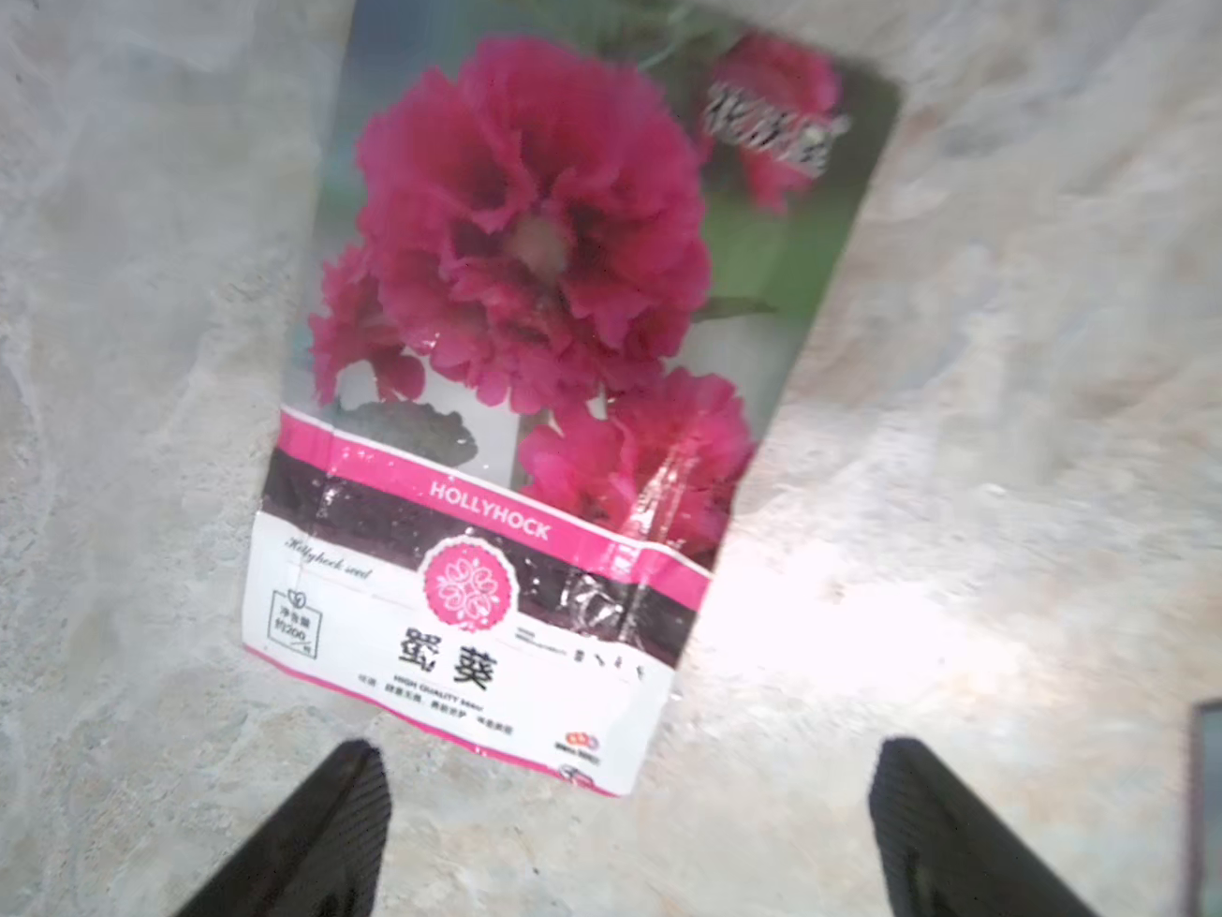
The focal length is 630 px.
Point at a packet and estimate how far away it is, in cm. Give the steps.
Position in the image: (596, 170)
Opposite edges: (313, 268), (757, 441)
Size in pixels = √((757 − 313)² + (441 − 268)²) = 477 px
True size ≈ 11.0 cm
Depth = focal length × true size ÷ size in pixels = 630 × 11.0 ÷ 477 = 14.5 cm
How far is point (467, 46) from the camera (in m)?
0.134
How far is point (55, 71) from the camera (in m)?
0.144
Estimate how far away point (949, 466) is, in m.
0.144
